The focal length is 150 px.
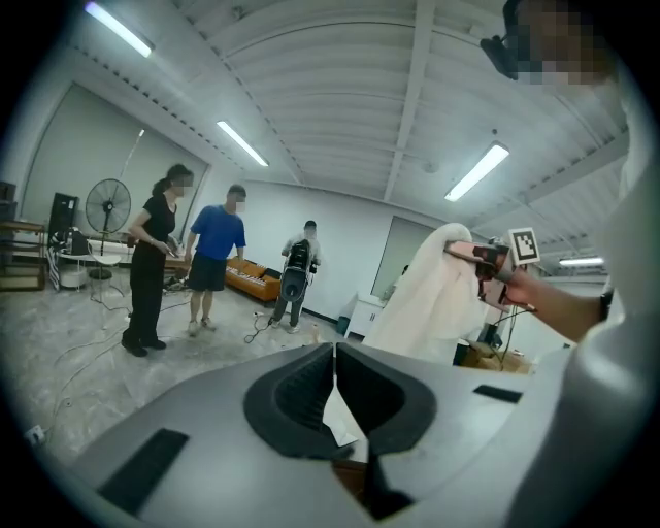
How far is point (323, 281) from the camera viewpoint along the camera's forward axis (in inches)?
127.86

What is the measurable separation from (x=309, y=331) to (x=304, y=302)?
0.900m

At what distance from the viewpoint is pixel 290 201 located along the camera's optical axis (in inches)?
135.66

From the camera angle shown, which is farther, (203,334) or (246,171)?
(246,171)

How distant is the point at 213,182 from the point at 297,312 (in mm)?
3623

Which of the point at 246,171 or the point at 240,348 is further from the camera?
the point at 246,171

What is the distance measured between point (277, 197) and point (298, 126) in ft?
6.467

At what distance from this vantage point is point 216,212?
1303mm

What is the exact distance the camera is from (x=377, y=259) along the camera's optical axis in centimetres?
309.9

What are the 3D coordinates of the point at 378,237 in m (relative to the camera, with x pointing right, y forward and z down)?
(0.974, 3.107, -0.548)

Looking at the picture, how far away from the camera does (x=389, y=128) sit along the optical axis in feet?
4.660

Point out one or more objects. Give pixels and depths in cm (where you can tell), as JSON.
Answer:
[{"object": "standing fan", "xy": [106, 205]}, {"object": "orange sofa", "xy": [254, 277], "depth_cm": 308.9}, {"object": "hanging towel", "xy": [438, 300]}]

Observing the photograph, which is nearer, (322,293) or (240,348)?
(240,348)

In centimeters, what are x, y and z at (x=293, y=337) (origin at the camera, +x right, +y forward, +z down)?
(-56.0, 211.4, 107.7)

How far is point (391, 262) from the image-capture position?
3.091 meters

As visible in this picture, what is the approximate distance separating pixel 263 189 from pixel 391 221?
3.212 m

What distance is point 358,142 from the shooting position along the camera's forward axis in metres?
1.805

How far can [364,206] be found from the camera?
315.9cm
